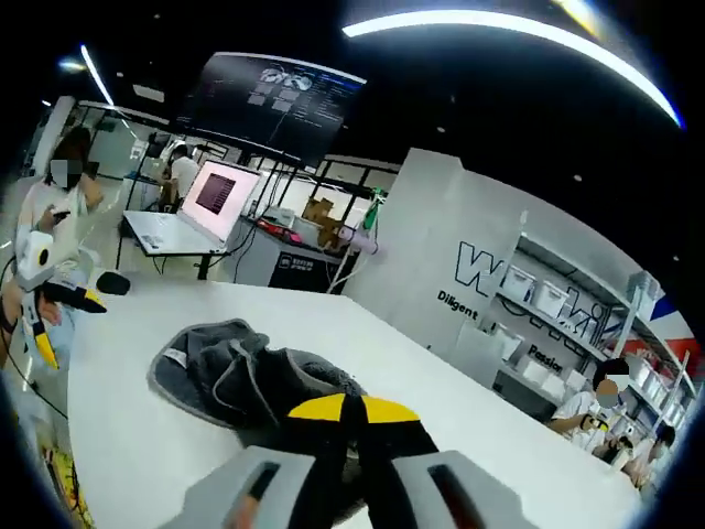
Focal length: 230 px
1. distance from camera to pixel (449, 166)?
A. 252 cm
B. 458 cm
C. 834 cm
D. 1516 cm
A
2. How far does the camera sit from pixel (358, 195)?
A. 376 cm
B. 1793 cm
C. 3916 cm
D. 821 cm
A
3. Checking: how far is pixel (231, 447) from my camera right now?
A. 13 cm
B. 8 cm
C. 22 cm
C
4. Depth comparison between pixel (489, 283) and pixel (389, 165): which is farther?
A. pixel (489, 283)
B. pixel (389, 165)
B
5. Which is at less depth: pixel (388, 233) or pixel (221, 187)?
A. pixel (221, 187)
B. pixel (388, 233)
A
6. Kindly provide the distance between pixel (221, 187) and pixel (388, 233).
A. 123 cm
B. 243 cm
B
